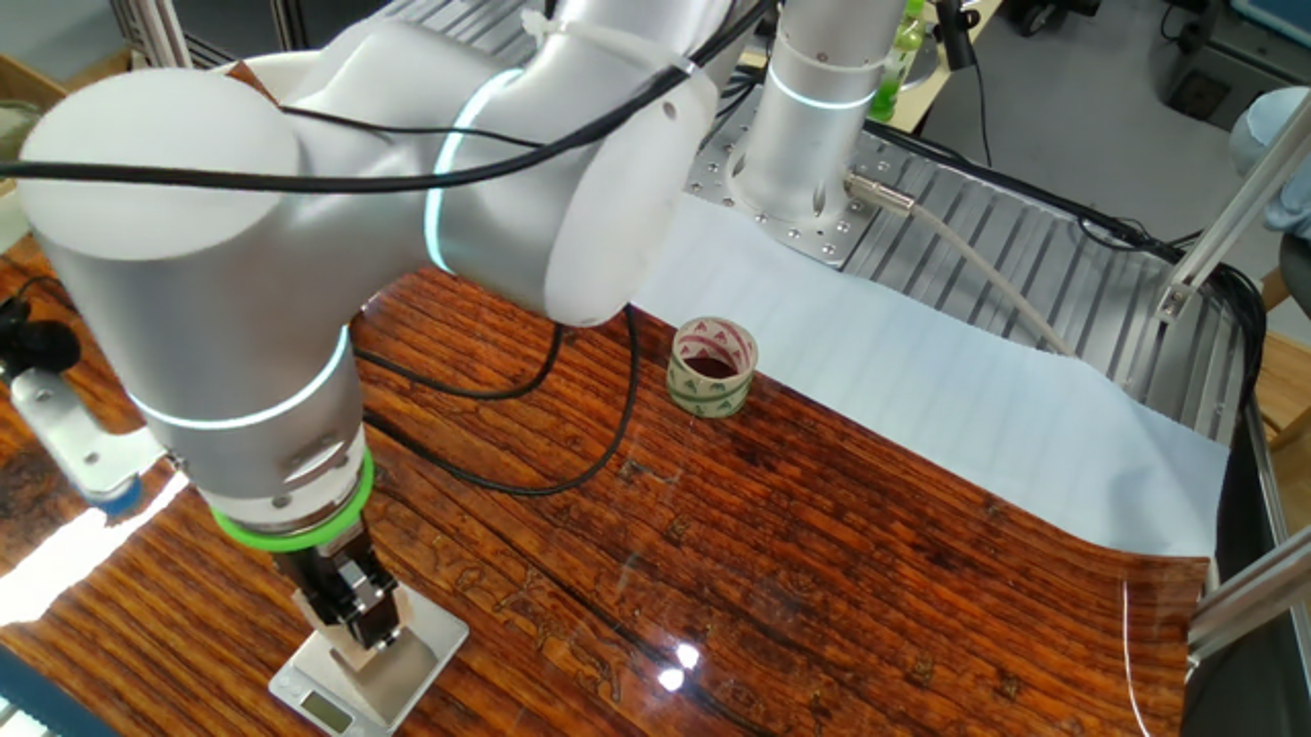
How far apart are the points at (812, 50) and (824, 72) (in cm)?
2.8
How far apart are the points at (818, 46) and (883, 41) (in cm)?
6.9
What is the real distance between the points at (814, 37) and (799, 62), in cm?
3.5
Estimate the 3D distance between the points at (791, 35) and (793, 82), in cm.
5.1
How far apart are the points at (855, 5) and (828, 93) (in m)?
0.10
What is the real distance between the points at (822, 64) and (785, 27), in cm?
5.9
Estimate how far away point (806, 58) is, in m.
0.98
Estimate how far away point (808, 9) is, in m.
0.95
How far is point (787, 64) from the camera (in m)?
1.01
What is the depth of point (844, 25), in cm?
94.1
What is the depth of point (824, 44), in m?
0.96
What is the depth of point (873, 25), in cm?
94.2
